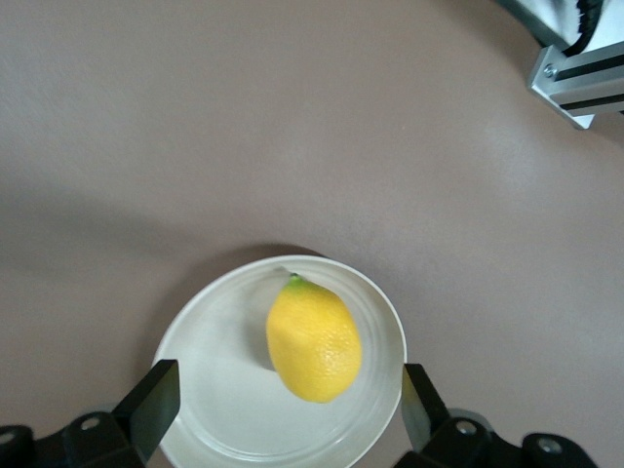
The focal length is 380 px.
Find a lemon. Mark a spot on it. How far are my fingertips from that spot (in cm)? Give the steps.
Where the fingertips would meet: at (291, 381), depth ~ 16.4 cm
Lemon: at (313, 338), depth ~ 24.2 cm
Forward = object depth - fingertip depth = 24.2 - 16.4 = 7.8 cm
Right of the fingertips ~ 0.9 cm
Down from the fingertips ~ 0.2 cm
Total distance = sqrt(forward**2 + right**2 + down**2) = sqrt(7.8**2 + 0.9**2 + 0.2**2) = 7.9 cm
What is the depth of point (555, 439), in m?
0.10
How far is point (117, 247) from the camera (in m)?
0.26
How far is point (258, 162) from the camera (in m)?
0.28
